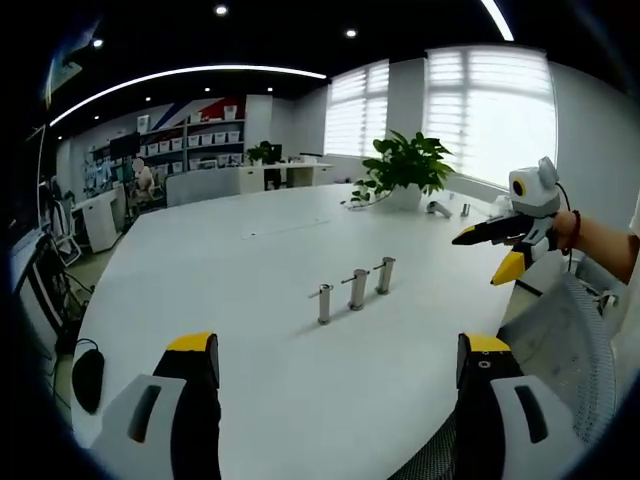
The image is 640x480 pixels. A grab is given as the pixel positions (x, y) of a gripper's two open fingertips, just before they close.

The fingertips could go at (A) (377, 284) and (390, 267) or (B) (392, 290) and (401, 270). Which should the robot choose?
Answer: A

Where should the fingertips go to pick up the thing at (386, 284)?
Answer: [[371, 273], [397, 278]]

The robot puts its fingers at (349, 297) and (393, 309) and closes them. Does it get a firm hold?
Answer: No

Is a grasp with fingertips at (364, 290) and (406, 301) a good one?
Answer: No

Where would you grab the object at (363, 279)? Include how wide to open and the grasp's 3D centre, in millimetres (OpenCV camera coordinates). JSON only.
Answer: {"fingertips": [[345, 283], [372, 294]], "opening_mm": 45, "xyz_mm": [37, 68, 317]}

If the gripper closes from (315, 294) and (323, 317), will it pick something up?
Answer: Yes

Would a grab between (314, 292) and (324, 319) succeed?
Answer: Yes

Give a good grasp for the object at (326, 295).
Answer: [[304, 307], [336, 303]]

